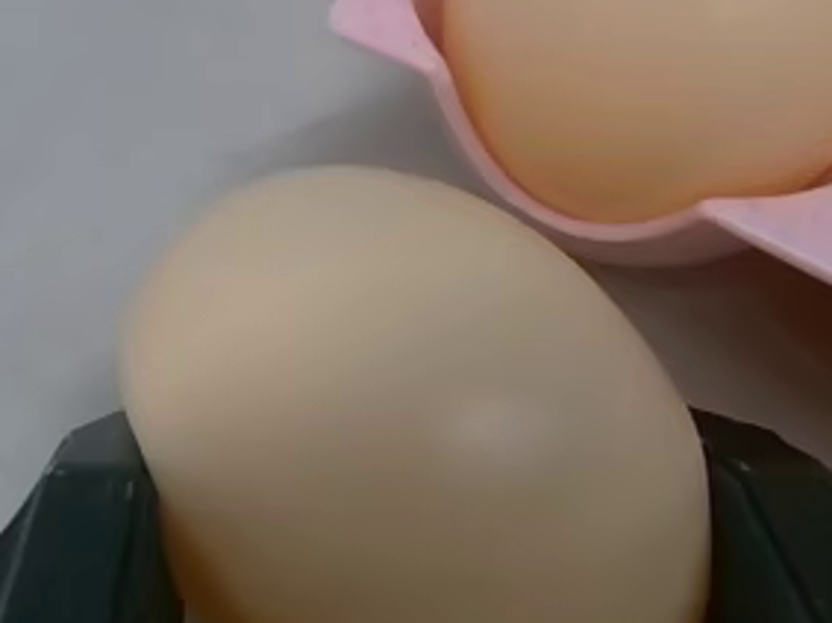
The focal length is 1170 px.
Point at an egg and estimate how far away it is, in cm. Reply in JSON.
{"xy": [421, 454], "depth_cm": 7.2}
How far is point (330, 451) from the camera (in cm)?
7.3
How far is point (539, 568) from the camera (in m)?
0.072
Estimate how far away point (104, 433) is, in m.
0.089
